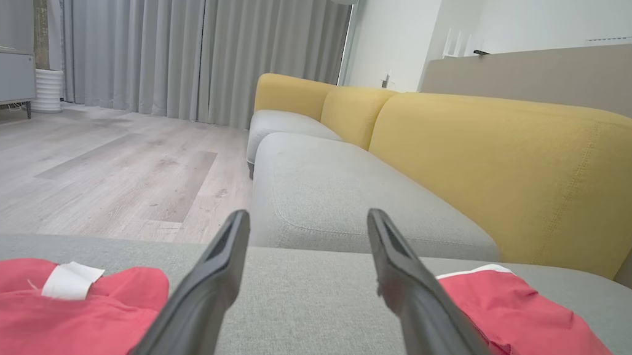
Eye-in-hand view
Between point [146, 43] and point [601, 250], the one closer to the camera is point [601, 250].
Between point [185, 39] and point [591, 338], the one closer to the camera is point [591, 338].
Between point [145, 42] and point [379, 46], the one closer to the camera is point [379, 46].
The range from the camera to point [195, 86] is three hundred thirty-two centimetres.
